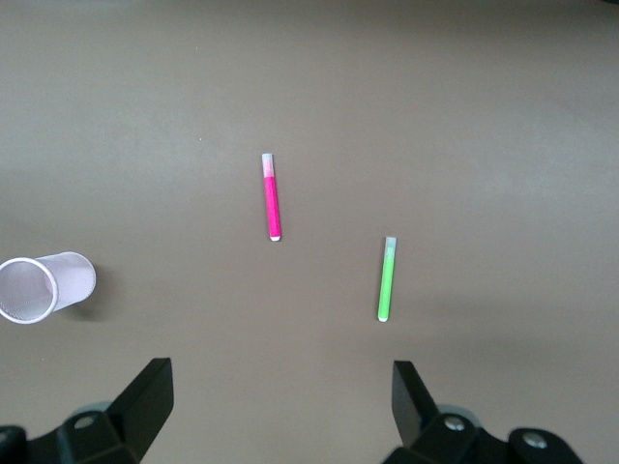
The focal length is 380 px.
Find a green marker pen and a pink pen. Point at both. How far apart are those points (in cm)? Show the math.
Green marker pen: at (390, 242), depth ≈ 57.5 cm
Pink pen: at (267, 159), depth ≈ 56.5 cm
Difference across the image ≈ 22.5 cm
Depth difference = 57.5 - 56.5 = 1.0 cm
Straight-line distance = √(difference across the image² + depth difference²) = √(22.5² + 1.0²) = 22.5 cm
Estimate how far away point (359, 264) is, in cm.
58.3
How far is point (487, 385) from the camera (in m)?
0.595
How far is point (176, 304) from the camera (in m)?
0.595
